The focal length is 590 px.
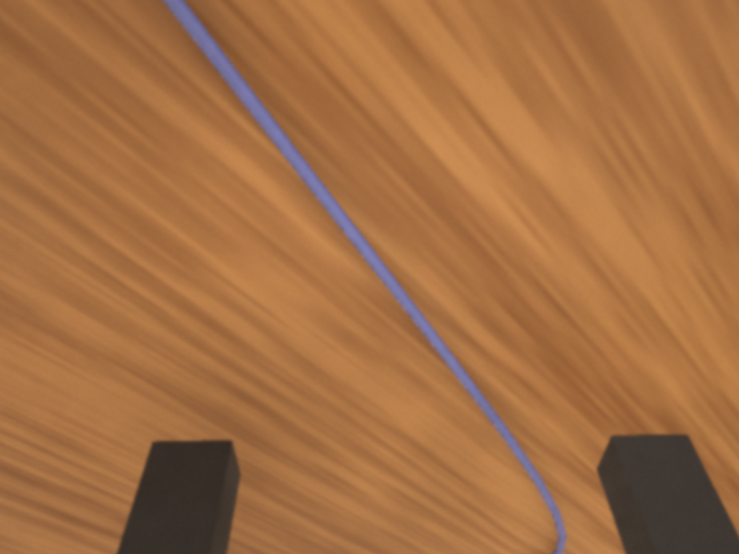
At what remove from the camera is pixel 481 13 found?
0.460 feet

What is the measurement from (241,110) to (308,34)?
1.04 inches

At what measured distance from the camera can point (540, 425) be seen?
0.24 metres

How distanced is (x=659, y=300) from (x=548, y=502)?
0.12 metres

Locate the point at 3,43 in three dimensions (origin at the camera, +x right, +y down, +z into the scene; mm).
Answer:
(-86, -55, 143)

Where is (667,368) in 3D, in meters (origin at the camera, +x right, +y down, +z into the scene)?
(0.112, 0.034, 0.219)

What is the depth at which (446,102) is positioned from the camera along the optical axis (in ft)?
0.50

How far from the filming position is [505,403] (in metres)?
0.23

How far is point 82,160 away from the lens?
0.533 ft

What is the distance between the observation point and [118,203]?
17.1 centimetres

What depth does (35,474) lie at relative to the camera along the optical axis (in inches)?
10.07

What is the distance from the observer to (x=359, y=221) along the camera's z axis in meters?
0.18

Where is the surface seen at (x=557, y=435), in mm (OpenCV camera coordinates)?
(79, 66, 244)

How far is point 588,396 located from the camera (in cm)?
22.8
